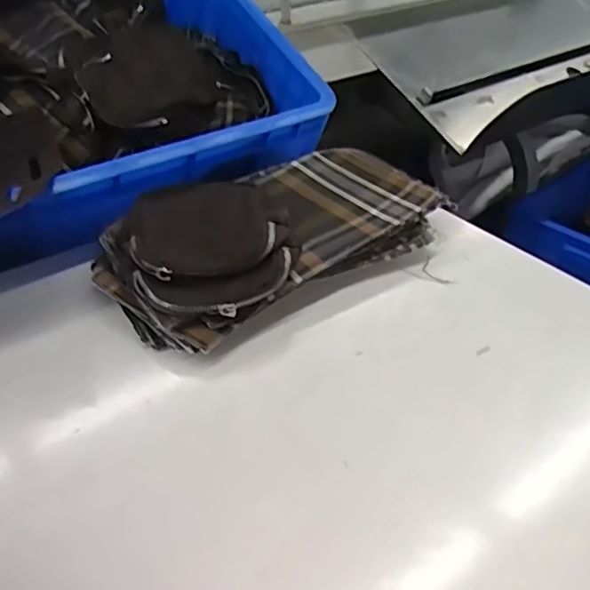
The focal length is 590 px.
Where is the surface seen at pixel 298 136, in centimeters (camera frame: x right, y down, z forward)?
(0.4, -17.5, 65.5)

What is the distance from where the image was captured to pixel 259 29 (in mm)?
687

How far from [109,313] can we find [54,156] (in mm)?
218

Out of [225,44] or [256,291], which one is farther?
[225,44]

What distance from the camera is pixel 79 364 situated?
439mm

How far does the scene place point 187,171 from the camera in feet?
1.963

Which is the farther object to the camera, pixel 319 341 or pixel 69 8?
pixel 69 8

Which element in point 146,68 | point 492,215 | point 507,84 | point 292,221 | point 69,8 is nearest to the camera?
point 292,221

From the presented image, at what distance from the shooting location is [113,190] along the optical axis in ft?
1.799

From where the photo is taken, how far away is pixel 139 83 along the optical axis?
62.4cm

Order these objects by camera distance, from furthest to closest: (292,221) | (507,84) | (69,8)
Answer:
(507,84) → (69,8) → (292,221)

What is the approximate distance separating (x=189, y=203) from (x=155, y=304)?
0.114m

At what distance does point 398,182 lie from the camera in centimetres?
56.5

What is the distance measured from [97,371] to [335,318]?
186 mm

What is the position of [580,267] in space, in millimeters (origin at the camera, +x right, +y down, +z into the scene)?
(510, -48, 1060)

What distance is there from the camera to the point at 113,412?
408mm

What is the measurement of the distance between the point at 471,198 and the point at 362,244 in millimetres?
885

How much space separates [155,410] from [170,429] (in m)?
0.017

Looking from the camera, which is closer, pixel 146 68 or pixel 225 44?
pixel 146 68

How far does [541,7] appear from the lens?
4.278ft

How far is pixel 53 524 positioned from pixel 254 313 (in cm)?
19.7

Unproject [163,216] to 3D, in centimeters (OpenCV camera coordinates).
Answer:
(-11.0, -6.6, 49.9)

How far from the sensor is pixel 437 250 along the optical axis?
0.534 metres
